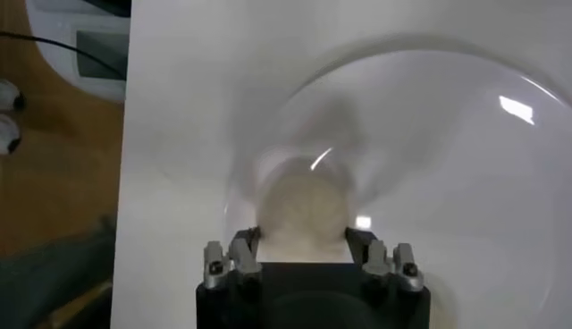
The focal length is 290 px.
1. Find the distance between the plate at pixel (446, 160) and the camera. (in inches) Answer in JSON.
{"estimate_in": 9.6}
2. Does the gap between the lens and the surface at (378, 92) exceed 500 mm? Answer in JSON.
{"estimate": false}
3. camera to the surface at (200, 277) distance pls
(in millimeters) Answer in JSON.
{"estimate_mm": 274}
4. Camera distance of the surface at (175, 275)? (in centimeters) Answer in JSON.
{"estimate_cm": 27.6}
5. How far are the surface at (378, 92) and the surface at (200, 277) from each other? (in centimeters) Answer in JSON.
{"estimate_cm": 22.9}
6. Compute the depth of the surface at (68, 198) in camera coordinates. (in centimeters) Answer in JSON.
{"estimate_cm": 108.8}
